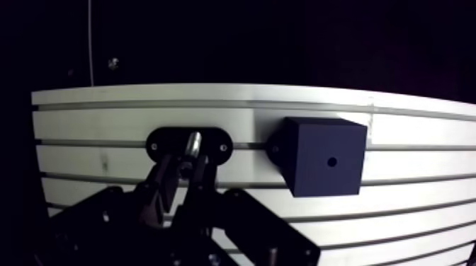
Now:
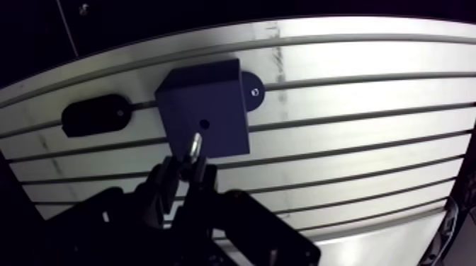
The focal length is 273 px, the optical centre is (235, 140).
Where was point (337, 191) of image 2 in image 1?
[388, 251]
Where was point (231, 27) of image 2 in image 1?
[341, 90]
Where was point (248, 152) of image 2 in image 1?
[357, 193]
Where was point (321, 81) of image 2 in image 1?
[394, 148]
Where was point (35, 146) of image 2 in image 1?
[92, 164]
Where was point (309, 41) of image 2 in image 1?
[391, 113]
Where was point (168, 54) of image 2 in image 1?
[286, 101]
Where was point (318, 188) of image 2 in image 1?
[375, 247]
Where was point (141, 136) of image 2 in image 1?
[233, 177]
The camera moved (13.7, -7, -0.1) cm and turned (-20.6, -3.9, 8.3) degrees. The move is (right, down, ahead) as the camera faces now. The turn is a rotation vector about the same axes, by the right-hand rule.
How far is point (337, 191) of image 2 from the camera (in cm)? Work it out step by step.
In image 1: (388, 251)
Lens distortion: too large to triangulate
Depth by eye ≈ 37.9 cm
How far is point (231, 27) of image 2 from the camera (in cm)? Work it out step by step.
In image 1: (341, 90)
Lens distortion: too large to triangulate
Depth by eye ≈ 26.1 cm
